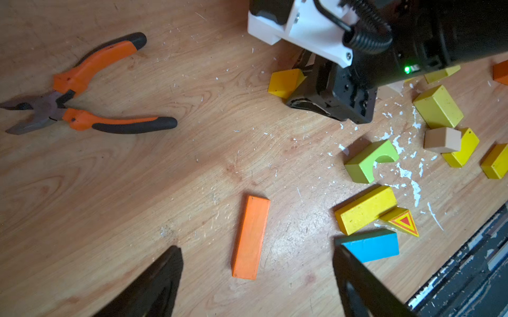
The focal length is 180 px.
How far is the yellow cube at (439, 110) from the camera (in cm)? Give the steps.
Real size: about 6.3 cm
Edges: (426, 91), (451, 127)
Apparent size = sqrt((451 - 426)^2 + (127 - 91)^2) = 44 px
Distance = focal length * real size / apparent size = 180 * 6.3 / 44 = 25.8 cm
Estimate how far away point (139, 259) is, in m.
0.20
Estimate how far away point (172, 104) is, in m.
0.22
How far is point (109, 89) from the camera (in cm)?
21.0
